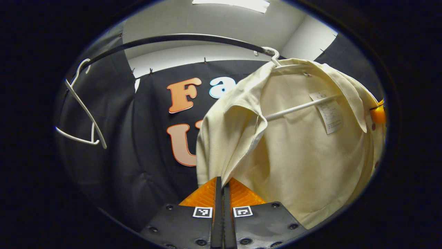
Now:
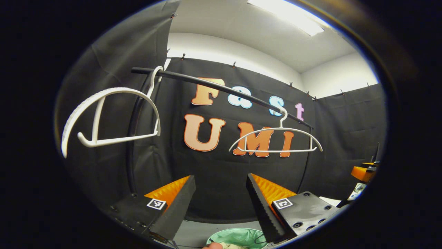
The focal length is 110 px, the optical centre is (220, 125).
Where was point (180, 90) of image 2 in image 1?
[156, 105]
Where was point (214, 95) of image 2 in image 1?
[192, 96]
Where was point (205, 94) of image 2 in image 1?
[182, 98]
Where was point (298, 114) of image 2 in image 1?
hidden
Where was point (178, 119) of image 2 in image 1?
[162, 137]
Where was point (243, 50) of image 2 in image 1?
[212, 49]
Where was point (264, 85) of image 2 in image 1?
[245, 68]
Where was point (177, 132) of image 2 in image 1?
[167, 152]
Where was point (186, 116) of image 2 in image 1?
[168, 129]
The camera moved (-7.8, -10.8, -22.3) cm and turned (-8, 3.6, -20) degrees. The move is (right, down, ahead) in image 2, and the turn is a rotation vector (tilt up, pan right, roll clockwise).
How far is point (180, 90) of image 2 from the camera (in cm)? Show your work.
Match in image 1: (156, 105)
Lens distortion: too large to triangulate
Depth by eye ≈ 90.3 cm
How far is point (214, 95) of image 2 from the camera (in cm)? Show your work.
Match in image 1: (192, 96)
Lens distortion: too large to triangulate
Depth by eye ≈ 90.7 cm
